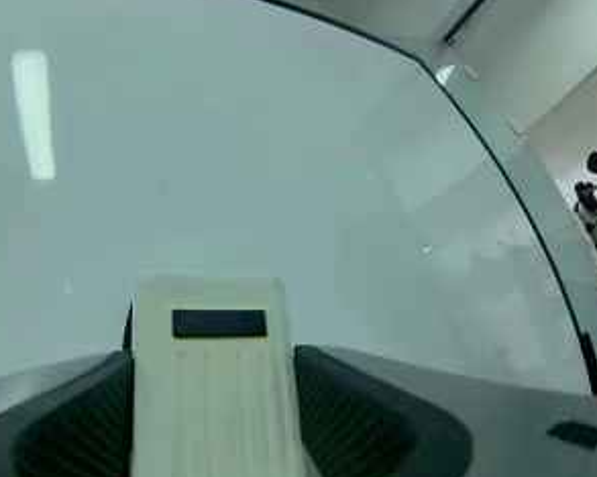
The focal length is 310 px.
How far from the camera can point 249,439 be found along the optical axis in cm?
8.4

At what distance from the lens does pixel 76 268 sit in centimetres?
10.7

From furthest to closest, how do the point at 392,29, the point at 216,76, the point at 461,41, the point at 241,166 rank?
the point at 461,41
the point at 392,29
the point at 216,76
the point at 241,166

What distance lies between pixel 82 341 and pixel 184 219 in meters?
0.076

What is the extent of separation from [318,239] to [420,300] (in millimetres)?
94

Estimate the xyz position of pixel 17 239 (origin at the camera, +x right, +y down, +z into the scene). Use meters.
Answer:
(-0.117, 0.003, 0.095)

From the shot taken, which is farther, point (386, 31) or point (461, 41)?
point (461, 41)

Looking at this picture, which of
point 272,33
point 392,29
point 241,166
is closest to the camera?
point 241,166

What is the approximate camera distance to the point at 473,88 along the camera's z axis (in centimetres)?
123.8

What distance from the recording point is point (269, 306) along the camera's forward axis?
104 mm

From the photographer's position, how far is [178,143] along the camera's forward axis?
0.165 m

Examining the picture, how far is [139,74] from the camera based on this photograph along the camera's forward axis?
17.0 centimetres

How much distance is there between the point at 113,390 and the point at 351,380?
0.210 ft

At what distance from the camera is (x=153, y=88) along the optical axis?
17.2cm

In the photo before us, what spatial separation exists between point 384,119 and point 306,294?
23.7cm

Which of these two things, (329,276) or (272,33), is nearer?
(329,276)

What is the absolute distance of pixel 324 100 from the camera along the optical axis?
0.277 meters

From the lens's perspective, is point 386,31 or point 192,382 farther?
point 386,31

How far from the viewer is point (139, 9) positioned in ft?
0.655

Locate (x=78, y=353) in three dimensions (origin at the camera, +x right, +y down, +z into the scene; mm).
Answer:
(-82, 48, 96)

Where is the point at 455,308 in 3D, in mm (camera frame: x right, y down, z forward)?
(129, 57, 252)

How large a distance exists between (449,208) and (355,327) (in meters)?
0.198

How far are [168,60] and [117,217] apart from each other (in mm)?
141
